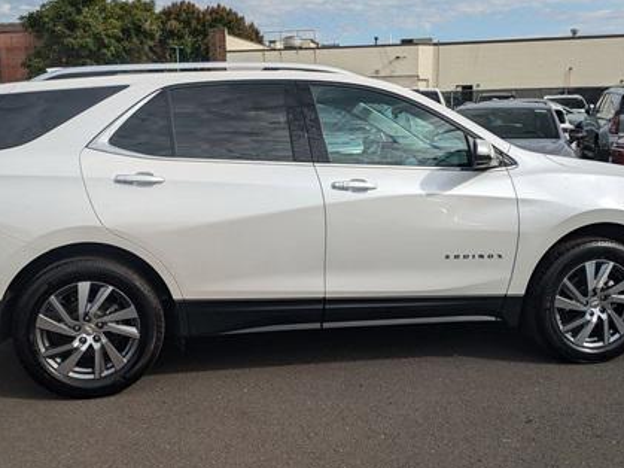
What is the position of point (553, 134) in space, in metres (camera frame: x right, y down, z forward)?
(3.46, -1.43, 9.62)

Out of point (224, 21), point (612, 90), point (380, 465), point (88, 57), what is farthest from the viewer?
point (224, 21)

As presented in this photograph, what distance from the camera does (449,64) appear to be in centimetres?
5088

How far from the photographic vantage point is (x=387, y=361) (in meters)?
4.29

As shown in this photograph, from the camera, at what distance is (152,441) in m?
3.32

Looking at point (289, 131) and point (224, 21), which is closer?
point (289, 131)

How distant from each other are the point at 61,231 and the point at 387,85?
7.02 ft

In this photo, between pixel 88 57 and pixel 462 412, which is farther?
pixel 88 57

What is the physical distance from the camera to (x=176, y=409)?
3662 mm

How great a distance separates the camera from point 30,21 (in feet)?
145

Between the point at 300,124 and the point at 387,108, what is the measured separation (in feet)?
1.86

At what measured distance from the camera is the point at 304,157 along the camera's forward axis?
3902 millimetres

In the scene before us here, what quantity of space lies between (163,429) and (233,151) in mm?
1576

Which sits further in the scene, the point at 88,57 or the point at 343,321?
the point at 88,57

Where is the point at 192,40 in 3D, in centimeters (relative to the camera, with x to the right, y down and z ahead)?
(-970, -1570, 5353)

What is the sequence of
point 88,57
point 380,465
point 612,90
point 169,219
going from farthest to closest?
1. point 88,57
2. point 612,90
3. point 169,219
4. point 380,465

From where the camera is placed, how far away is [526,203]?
407 centimetres

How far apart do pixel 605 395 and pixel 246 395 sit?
201 centimetres

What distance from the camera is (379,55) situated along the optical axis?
159 feet

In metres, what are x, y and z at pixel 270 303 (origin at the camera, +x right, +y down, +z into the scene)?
(-0.24, 0.40, 3.89)

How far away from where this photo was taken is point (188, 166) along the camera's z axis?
148 inches

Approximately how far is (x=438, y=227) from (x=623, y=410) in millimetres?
1381

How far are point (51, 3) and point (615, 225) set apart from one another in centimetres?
4621
